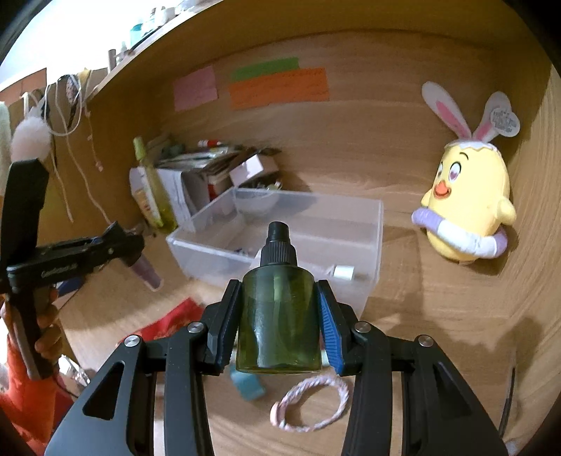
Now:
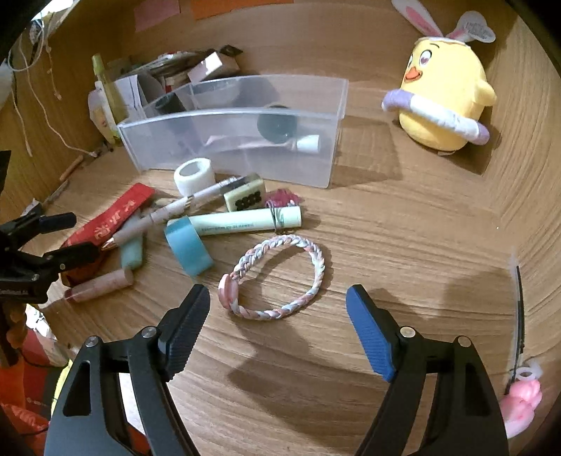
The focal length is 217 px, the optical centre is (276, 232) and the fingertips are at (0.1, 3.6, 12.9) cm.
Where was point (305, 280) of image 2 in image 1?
[333, 405]
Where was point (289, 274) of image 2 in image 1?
[321, 401]
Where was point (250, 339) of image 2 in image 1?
[290, 442]
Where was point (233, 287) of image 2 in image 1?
[282, 411]
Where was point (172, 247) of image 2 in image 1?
[234, 381]
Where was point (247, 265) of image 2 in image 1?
[291, 397]
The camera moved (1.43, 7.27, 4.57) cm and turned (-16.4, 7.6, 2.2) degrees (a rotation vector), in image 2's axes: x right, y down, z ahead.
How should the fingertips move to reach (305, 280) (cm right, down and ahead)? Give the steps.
Same point in image 1: (333, 405)
Lens distortion: too large to triangulate
Estimated depth ≈ 13.7 cm
Right of the camera = (x - centre x) × depth / focal length = (305 - 276) × 13.7 / 217 = 1.8 cm
Down from the camera = (y - centre y) × depth / focal length = (280 - 232) × 13.7 / 217 = 3.0 cm
From the fingertips = (right, down, depth) - fingertips = (1.8, 3.0, 13.7) - (0.1, 3.6, 12.9) = (1.7, -0.6, 0.8) cm
Would closing now pinch that exact spot? maybe
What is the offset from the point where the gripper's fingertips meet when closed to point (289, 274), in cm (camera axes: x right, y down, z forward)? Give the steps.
Same point in image 1: (321, 401)
Lens distortion: too large to triangulate
Estimated depth ≈ 14.0 cm
Right of the camera = (x - centre x) × depth / focal length = (289 - 276) × 14.0 / 217 = 0.8 cm
Down from the camera = (y - centre y) × depth / focal length = (274 - 232) × 14.0 / 217 = 2.7 cm
From the fingertips = (right, down, depth) - fingertips = (0.8, 2.7, 14.0) - (0.1, 3.6, 12.9) = (0.7, -0.9, 1.1) cm
Would closing now pinch that exact spot? maybe
